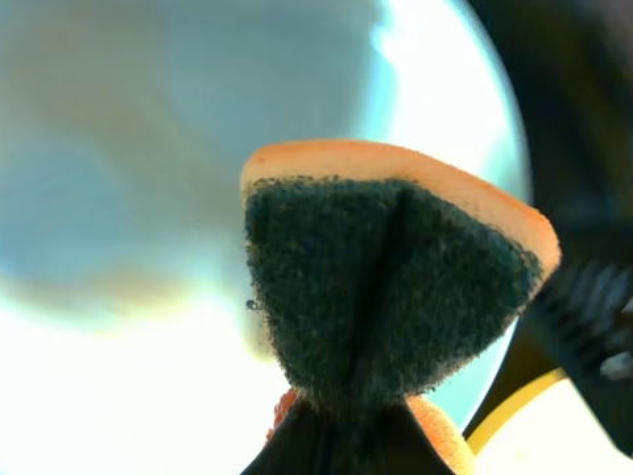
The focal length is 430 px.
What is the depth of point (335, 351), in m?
0.071
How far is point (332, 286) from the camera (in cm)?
6.8
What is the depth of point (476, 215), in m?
0.065
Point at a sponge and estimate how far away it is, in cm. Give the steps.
Location: (404, 257)
Edge pixels: (259, 151), (468, 360)
Size in the image = √((468 − 259)² + (360 − 151)²) = 296 px
Real size ≈ 4.9 cm
Distance = focal length × real size / size in the image = 430 × 4.9 / 296 = 7.1 cm
